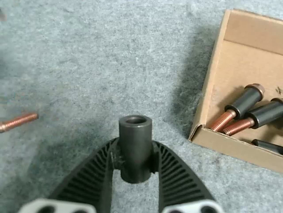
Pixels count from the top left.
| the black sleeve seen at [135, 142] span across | 19 mm |
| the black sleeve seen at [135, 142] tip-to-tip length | 39 mm |
